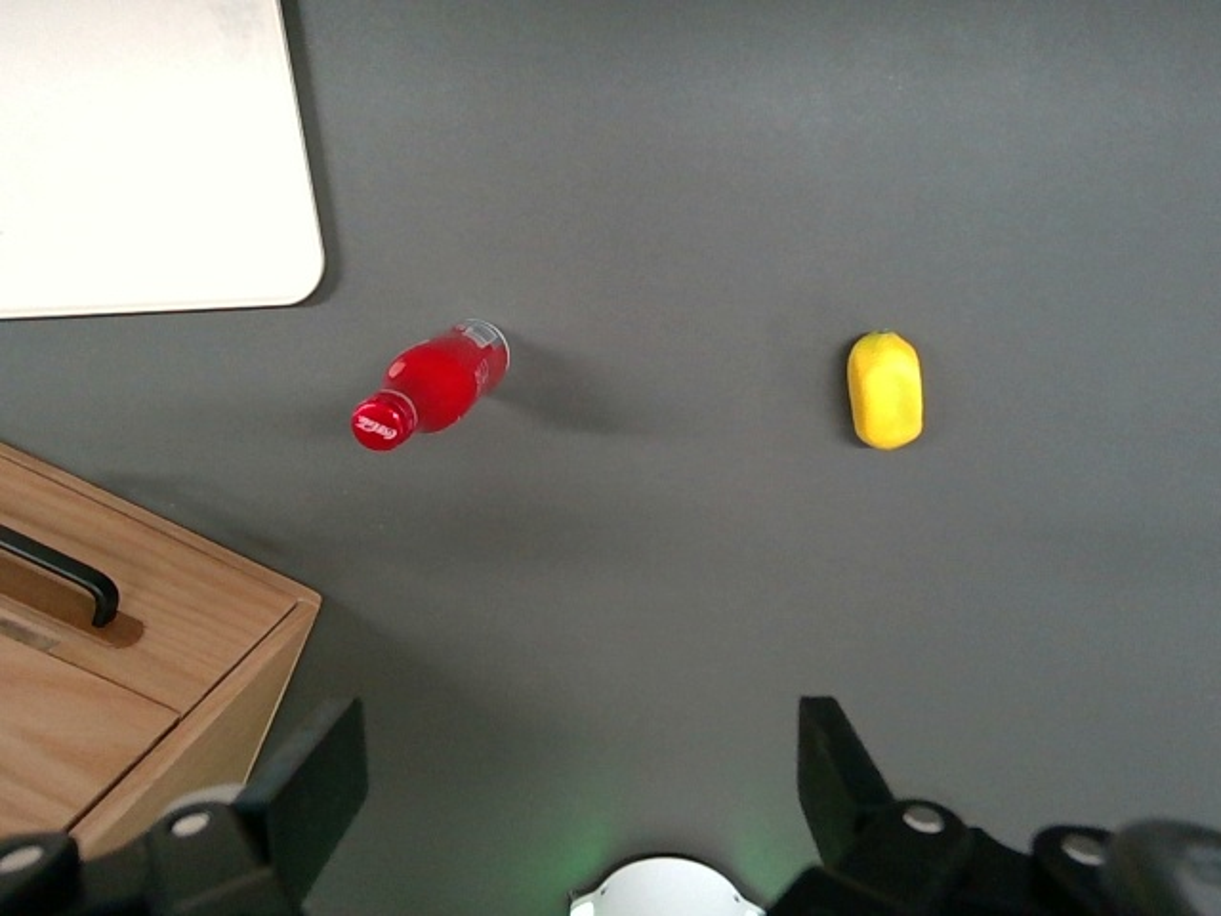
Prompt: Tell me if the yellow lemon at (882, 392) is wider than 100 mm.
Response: no

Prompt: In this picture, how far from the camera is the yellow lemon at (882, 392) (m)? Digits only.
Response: 0.480

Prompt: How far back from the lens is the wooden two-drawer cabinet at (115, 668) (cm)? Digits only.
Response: 45.6

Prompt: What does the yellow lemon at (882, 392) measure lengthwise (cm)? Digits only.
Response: 7.8

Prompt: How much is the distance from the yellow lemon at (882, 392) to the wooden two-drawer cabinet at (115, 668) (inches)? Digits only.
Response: 20.4

